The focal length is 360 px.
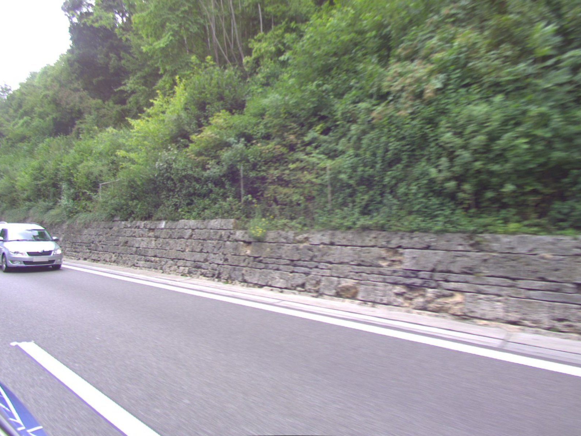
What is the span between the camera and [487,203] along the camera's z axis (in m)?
6.18

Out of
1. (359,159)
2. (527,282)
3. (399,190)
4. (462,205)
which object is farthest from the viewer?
(359,159)

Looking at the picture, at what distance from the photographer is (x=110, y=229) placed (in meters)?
14.9

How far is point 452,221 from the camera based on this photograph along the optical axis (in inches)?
247

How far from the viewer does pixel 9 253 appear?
12958 millimetres

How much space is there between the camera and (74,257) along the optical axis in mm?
16391

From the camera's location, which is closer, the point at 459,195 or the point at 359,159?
the point at 459,195

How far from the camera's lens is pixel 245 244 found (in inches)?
372

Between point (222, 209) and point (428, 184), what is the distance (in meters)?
6.09

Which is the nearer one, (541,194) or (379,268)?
(541,194)

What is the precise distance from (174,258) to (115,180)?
6102mm

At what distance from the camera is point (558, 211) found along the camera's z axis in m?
5.50

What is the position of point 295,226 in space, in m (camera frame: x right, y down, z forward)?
(0.13, 0.21, 9.12)

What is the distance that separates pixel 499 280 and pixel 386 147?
3.34m

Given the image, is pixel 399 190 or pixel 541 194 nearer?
pixel 541 194

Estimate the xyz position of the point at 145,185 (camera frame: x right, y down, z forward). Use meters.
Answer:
(-5.44, -1.19, 13.60)

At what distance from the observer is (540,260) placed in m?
5.23

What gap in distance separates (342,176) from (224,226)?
3.80m

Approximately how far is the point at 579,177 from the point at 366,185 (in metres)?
3.71

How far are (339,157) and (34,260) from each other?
11947 millimetres

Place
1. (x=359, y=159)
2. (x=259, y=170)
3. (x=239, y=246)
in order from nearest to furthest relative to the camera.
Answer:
(x=359, y=159)
(x=239, y=246)
(x=259, y=170)

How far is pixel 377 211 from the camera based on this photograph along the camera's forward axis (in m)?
7.30

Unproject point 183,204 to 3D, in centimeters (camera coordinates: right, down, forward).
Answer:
(-354, -45, 1203)
